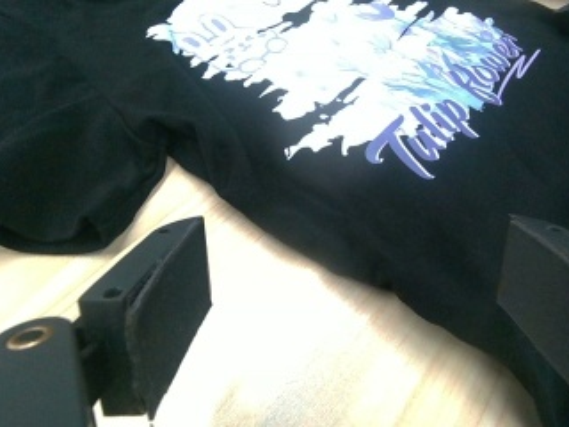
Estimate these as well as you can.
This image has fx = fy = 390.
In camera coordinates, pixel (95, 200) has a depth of 15.7 cm.
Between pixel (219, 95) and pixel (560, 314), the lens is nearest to pixel (560, 314).
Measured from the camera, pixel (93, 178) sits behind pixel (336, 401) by 5.0 cm.
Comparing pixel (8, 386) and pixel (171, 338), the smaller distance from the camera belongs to pixel (8, 386).
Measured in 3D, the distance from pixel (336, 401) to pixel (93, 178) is 13.6 cm.
